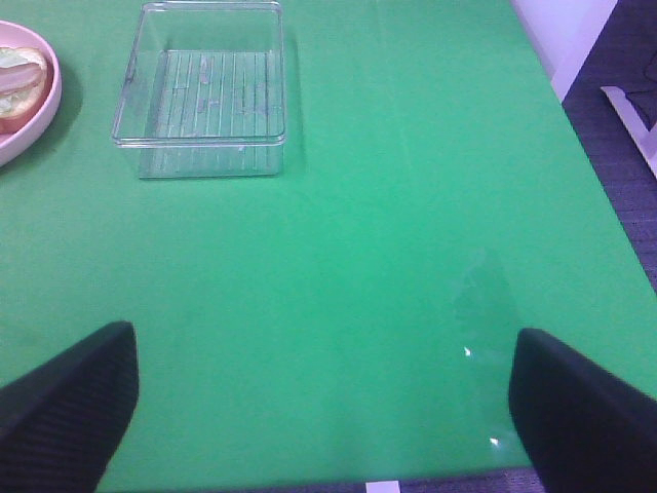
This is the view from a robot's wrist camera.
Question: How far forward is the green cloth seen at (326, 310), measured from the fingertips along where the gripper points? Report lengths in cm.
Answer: 21.9

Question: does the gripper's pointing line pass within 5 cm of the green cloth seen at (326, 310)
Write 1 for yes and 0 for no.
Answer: 0

